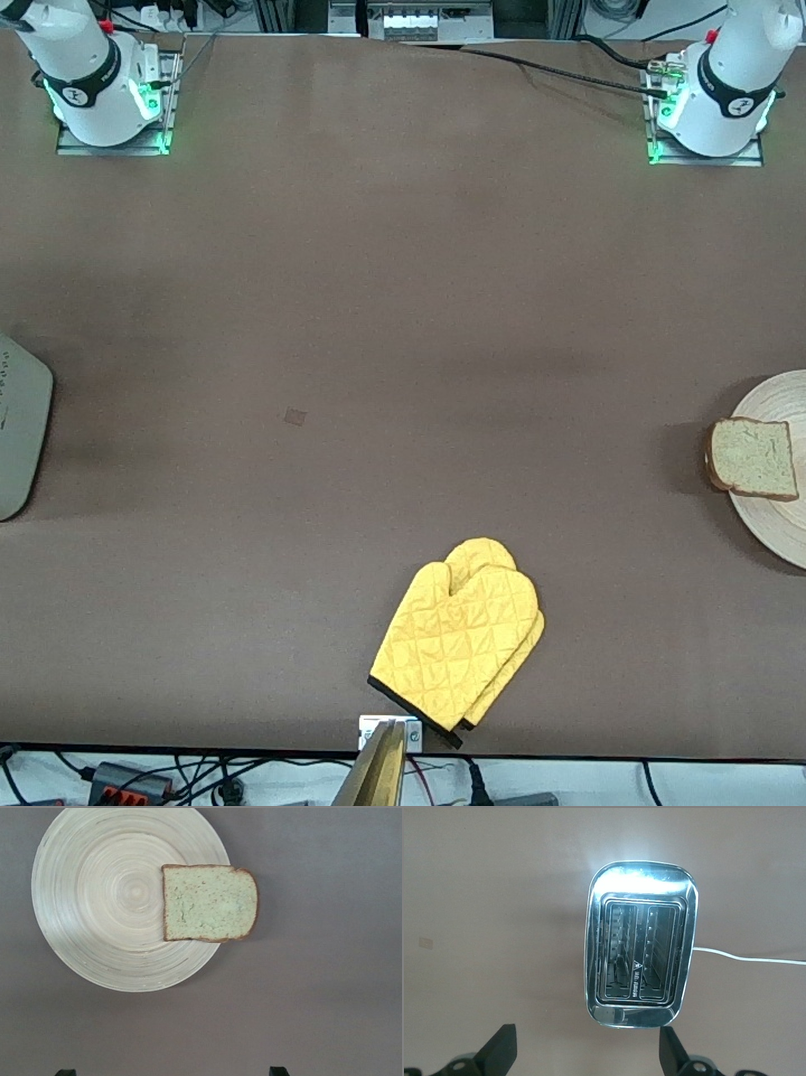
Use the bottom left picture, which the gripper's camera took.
the bread @ [208, 903] vertical alignment error from the gripper axis, hand camera:
up 10.4cm
the plate @ [101, 889] vertical alignment error from the gripper axis, hand camera:
up 12.9cm
gripper lateral delta to the bread @ [208, 903]:
right 2.8cm
TCP approach distance the bread @ [208, 903]:
31.8cm
